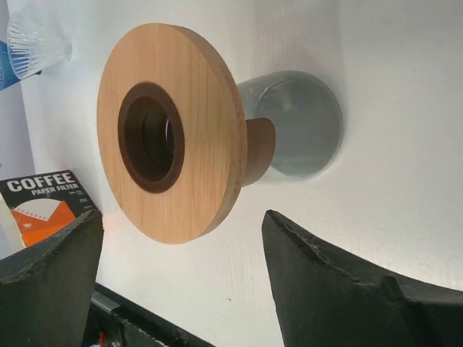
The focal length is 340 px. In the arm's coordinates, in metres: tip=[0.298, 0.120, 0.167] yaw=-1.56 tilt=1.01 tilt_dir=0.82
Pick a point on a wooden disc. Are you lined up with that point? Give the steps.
Wooden disc: at (175, 181)
Where the gripper would land, going straight down: (210, 206)
Gap right in the image ≈ -0.025 m
Gap up in the image ≈ 0.007 m
Image right, in the arm's axes = (cos(yaw), sin(yaw)) = (cos(-1.56), sin(-1.56)) = (0.011, -1.000)
Image up, in the arm's axes = (-sin(yaw), cos(yaw)) = (1.000, 0.011)
Move = gap right * image right + gap up * image up = -0.025 * (0.011, -1.000) + 0.007 * (1.000, 0.011) = (0.007, 0.025) m
Target = tip + move = (0.298, 0.120) + (0.007, 0.025) = (0.305, 0.145) m
Length of the move = sqrt(0.007^2 + 0.025^2) = 0.026 m
Lined up (within 0.02 m)? 0.026 >= 0.02, so no
